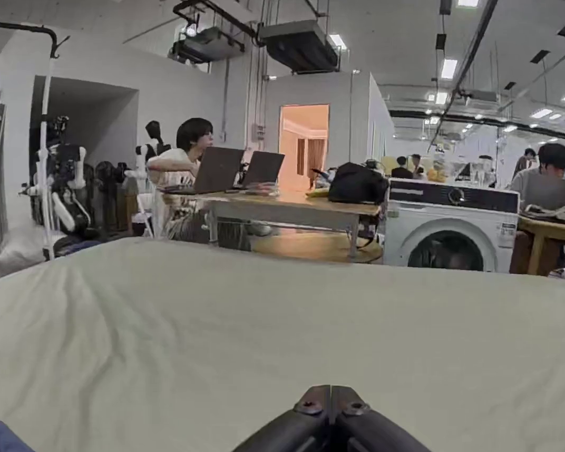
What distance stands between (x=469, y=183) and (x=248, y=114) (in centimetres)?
554.0

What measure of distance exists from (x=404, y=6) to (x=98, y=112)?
21.296 feet

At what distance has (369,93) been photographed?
5.674 m

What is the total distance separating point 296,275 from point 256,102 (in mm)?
6072

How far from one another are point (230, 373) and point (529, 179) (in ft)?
5.492

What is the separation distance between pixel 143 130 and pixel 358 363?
5207mm

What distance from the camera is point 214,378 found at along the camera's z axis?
0.371 meters

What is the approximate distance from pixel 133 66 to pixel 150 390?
211.55 inches

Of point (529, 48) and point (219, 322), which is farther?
point (529, 48)

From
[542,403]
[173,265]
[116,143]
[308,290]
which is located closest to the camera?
[542,403]

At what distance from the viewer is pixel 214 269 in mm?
863

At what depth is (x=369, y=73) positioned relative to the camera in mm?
5604

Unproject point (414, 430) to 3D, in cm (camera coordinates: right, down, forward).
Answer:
(14.1, 22.7, 25.8)

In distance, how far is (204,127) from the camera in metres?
1.831

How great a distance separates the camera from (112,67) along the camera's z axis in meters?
3.899

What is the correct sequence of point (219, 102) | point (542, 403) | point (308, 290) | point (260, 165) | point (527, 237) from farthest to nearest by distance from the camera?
1. point (219, 102)
2. point (260, 165)
3. point (527, 237)
4. point (308, 290)
5. point (542, 403)

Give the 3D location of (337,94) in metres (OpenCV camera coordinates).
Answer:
(1.051, -2.755, 5.831)

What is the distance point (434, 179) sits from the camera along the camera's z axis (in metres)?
1.237

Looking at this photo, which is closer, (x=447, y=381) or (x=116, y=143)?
(x=447, y=381)

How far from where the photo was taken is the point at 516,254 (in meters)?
1.056

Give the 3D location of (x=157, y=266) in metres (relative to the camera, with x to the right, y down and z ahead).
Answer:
(-0.386, 0.115, 0.871)

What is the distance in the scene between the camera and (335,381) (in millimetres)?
361

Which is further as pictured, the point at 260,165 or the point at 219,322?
the point at 260,165
